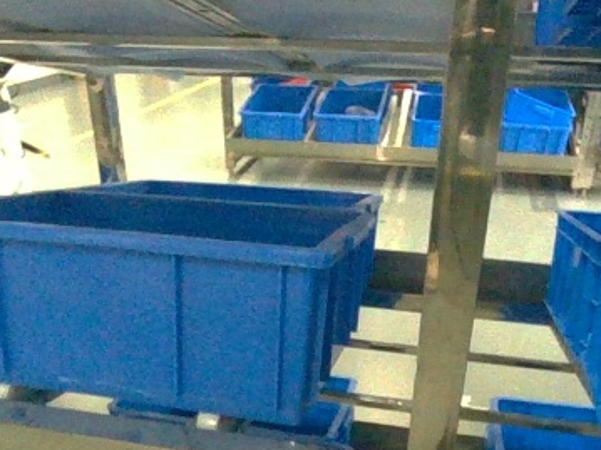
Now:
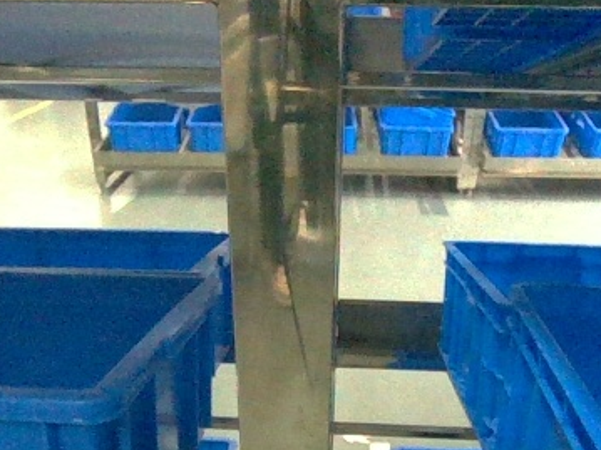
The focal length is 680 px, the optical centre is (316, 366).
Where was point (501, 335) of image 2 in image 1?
[600, 268]
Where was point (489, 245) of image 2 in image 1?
[599, 215]
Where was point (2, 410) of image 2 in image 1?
[256, 254]
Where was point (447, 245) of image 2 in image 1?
[560, 210]
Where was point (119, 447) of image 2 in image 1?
[320, 295]
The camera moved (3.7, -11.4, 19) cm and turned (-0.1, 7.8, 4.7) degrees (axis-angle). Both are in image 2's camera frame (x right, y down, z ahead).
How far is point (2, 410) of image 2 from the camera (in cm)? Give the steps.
In image 1: (256, 254)
Lens distortion: small
With the camera's turn undone = (256, 254) rotated by (0.1, -7.8, -4.7) degrees = (152, 260)
Shift in x = 152 - 2 = 150 px
Pixels from centre = 152 - 316 = -164 px
Depth = (focal length * move right - pixels from centre * move ahead) / shift = (680 * 3.7 - (-164) * 19) / 150 = (2516 - (-3116)) / 150 = 5632 / 150 = 37.5 cm
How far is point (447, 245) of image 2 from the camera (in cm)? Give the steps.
In image 1: (560, 210)
Lens distortion: small
With the camera's turn undone = (560, 210) rotated by (0.1, -7.8, -4.7) degrees = (447, 199)
Shift in y = 199 - 245 = -46 px
Pixels from centre = 199 - 366 = -167 px
Depth = (focal length * move down - pixels from centre * move ahead) / shift = (680 * (-11.4) - (-167) * 19) / (-46) = (-7752 - (-3173)) / (-46) = -4579 / (-46) = 99.5 cm
